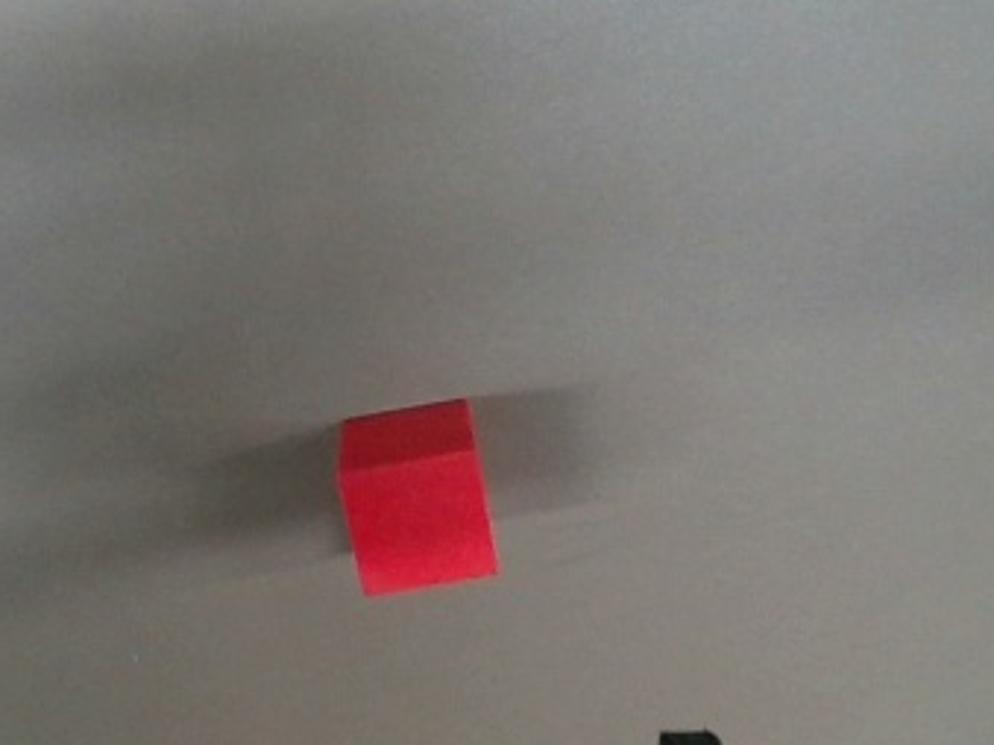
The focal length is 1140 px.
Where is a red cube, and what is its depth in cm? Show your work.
Position in the image: (411, 485)
Edge pixels: (398, 413), (429, 586)
Span in pixels = √((429 − 398)² + (586 − 413)²) = 176 px
Actual span ≈ 4.5 cm
Distance from the camera = focal length × actual span ÷ span in pixels = 1140 × 4.5 ÷ 176 = 29.1 cm
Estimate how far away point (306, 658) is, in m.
0.332
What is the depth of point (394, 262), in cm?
29.5
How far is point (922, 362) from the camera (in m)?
0.304
